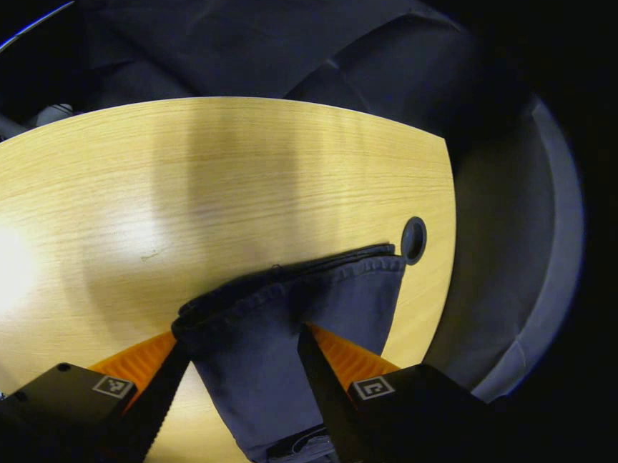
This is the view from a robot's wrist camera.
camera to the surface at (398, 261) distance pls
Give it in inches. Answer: around 8.1 inches
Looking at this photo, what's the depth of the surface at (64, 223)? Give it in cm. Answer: around 7.4 centimetres
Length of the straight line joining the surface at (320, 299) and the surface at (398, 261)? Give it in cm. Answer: around 9.0 centimetres
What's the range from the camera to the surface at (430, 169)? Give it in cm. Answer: around 27.5 centimetres
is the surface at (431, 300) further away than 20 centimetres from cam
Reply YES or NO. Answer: YES
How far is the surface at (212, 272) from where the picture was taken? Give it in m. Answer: around 0.130 metres
